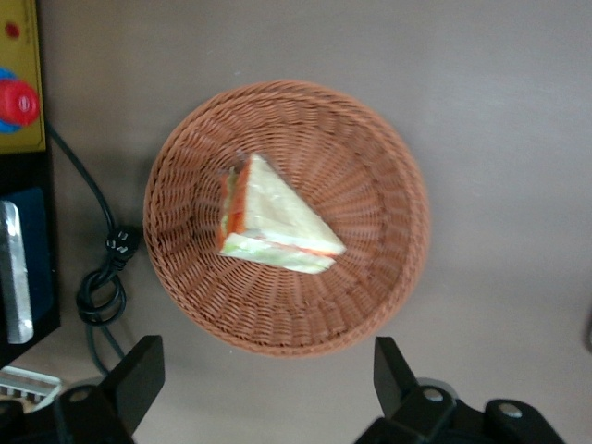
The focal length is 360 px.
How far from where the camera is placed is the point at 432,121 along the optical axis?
378 mm

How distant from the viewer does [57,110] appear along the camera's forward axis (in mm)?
404

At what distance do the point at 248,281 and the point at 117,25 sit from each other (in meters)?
0.311

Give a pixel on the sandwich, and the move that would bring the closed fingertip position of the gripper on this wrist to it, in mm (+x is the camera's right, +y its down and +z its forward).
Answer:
(273, 220), offset (-10, -58, 149)

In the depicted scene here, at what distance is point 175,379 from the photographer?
49.1 centimetres

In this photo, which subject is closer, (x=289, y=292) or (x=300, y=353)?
(x=300, y=353)

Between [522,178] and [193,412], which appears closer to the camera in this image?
[522,178]

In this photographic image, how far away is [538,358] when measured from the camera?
44.3cm

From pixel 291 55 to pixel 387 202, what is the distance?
0.182m

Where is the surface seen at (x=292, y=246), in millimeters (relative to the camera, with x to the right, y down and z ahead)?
(-5, 18, 328)

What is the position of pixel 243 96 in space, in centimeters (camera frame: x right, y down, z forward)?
(-5.1, -12.1, 33.2)

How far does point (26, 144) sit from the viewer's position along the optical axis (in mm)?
371

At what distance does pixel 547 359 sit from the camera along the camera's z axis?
0.442 meters

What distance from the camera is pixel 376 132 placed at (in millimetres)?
330

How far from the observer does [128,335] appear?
0.477 m

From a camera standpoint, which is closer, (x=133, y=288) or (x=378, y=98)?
(x=378, y=98)

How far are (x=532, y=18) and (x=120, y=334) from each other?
59.5 centimetres

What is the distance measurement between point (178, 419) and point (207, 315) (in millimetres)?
214
